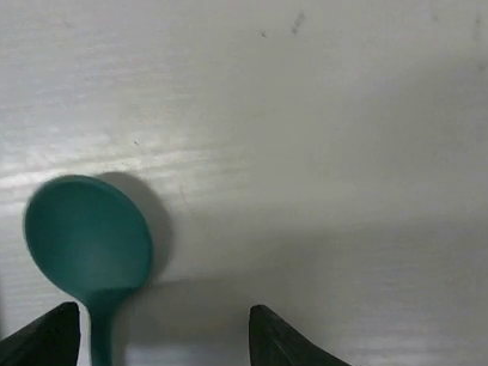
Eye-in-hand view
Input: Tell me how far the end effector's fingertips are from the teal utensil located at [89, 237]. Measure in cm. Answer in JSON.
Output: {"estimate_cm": 3.3}
